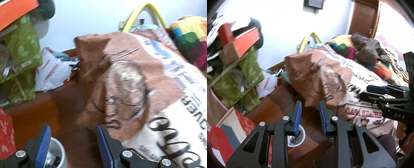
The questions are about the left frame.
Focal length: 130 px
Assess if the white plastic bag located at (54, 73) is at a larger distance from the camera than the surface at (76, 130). yes
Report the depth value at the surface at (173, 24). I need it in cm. 70.3cm
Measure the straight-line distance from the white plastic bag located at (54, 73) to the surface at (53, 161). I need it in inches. 23.1in
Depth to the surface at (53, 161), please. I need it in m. 0.598m
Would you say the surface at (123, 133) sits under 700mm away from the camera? yes
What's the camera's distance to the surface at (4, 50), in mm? 506mm
